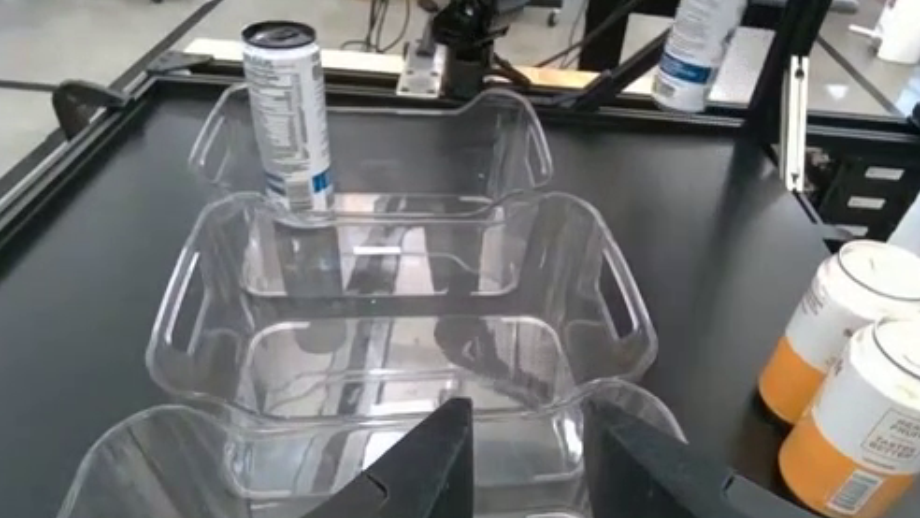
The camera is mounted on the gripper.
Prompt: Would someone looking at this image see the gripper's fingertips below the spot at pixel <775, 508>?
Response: No.

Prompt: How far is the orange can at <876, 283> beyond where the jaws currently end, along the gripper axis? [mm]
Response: That'd be 228 millimeters.

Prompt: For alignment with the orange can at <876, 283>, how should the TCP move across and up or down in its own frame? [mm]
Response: Move 209 millimeters right and 40 millimeters down.

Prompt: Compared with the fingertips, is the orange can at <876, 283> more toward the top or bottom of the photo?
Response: The orange can at <876, 283> is closer to the top edge than the fingertips.

